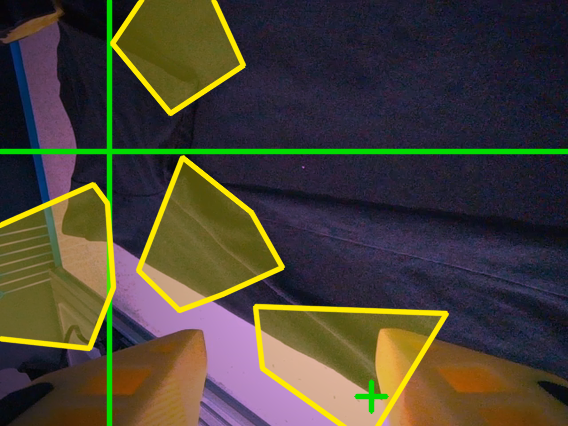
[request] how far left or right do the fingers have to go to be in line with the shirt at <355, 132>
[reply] right 0.039 metres
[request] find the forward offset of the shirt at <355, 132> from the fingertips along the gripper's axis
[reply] 0.136 metres
